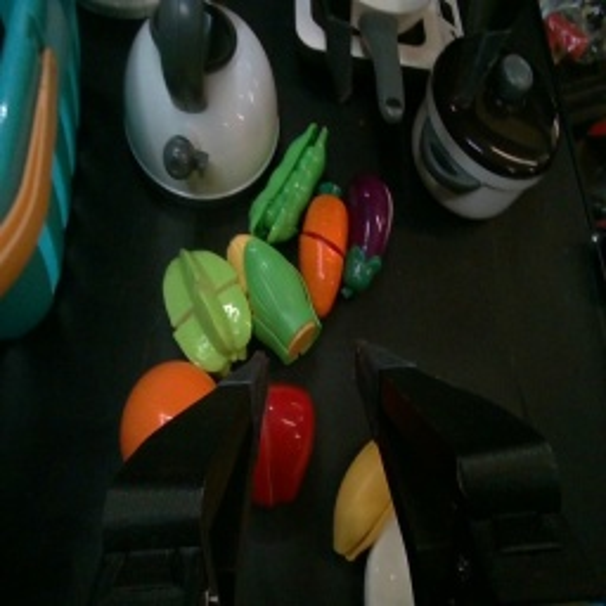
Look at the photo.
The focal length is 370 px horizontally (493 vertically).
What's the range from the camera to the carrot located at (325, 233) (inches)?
10.4 in or so.
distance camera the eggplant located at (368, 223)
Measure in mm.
278 mm from the camera.
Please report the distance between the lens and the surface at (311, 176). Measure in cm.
Approximately 28.6 cm.
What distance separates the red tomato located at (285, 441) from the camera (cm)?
Close to 20.7 cm.
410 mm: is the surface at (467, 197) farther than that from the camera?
no
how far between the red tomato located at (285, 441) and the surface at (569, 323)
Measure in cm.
About 26.9 cm, straight-line.
